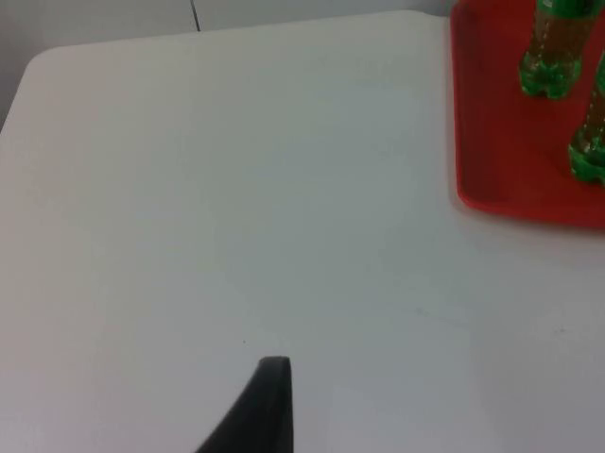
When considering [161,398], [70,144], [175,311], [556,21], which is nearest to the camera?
[161,398]

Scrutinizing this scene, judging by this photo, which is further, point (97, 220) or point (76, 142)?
point (76, 142)

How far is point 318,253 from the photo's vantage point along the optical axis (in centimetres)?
50.0

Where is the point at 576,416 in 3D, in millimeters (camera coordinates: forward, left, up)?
(396, -183, -122)

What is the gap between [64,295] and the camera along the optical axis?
490mm

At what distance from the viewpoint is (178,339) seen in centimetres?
45.6

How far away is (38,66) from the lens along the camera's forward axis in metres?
0.715

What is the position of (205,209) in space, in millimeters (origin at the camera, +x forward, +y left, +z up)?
(543, 94, 26)

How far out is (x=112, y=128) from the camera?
628mm

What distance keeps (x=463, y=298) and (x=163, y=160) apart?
32.5 cm

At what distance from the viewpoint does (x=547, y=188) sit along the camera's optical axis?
527mm

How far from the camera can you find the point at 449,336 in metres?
0.442

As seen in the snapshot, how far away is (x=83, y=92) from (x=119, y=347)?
35.4 cm

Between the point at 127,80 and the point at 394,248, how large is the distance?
15.38 inches

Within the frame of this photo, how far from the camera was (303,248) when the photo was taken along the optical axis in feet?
1.658

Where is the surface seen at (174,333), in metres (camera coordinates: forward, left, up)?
(0.460, 0.104, -0.077)

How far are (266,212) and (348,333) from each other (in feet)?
0.484

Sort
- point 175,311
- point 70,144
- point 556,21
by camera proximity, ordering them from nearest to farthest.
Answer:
point 175,311, point 556,21, point 70,144

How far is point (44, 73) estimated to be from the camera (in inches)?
27.74

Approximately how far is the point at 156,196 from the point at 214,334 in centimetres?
17.0

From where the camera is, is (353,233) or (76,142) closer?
(353,233)

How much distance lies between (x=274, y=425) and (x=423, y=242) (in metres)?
0.427
